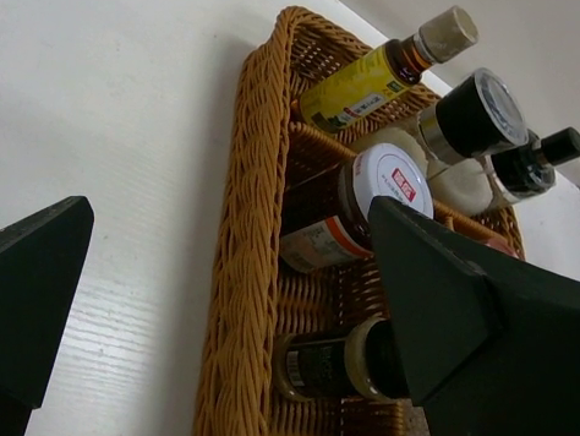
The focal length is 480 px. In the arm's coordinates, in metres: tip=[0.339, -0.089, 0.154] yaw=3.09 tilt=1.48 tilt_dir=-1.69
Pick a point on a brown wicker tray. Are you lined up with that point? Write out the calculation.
Brown wicker tray: at (261, 300)
Where the gripper would land if lowered straight down: (69, 307)
Offset right in the image ≈ 0.076 m
Offset up in the image ≈ 0.003 m
Image right, in the arm's axes = (cos(yaw), sin(yaw)) = (cos(3.09), sin(3.09)) = (-0.999, 0.052)
Image up, in the arm's axes = (-sin(yaw), cos(yaw)) = (-0.052, -0.999)
Move = offset right × image right + offset up × image up = 0.076 × (-0.999, 0.052) + 0.003 × (-0.052, -0.999) = (-0.076, 0.001) m
Goal = tip + move = (0.339, -0.089) + (-0.076, 0.001) = (0.263, -0.088) m
Length of the move = √((-0.076)² + 0.001²) = 0.076 m
Lined up (within 0.02 m)? 0.076 ≥ 0.02, so no
